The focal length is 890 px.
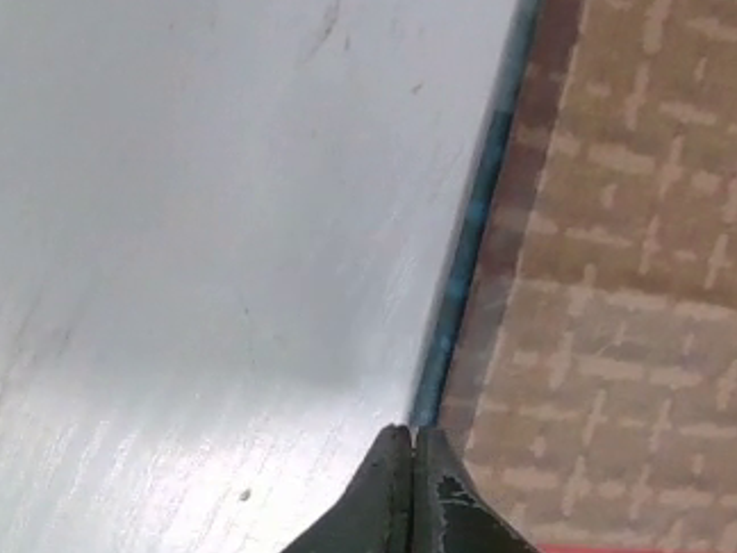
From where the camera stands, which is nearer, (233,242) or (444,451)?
(444,451)

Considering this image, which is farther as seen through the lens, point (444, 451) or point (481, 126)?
point (481, 126)

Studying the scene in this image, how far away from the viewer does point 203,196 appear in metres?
0.147

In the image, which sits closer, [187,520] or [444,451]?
[444,451]

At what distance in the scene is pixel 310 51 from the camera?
0.144m

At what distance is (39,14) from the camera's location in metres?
0.137

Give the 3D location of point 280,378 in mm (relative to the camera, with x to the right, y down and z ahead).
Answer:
(-15, 18, 157)

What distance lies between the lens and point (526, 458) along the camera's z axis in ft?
0.554

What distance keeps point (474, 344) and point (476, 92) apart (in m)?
0.045

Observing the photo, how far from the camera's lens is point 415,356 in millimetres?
160

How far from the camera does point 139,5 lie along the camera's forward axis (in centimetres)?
13.9

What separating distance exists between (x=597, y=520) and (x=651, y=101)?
83 millimetres

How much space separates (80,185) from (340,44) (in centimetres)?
4.7

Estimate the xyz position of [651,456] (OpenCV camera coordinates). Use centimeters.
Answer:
(5.7, 3.6, 17.3)

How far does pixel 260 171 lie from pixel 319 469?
5.6cm

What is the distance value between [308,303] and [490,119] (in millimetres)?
44

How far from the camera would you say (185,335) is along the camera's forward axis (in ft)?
0.502

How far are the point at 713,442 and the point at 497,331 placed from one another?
0.054m

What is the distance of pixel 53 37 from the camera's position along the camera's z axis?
138 mm

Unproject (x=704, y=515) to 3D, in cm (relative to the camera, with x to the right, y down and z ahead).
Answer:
(7.1, 5.0, 17.9)

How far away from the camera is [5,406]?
0.151 metres
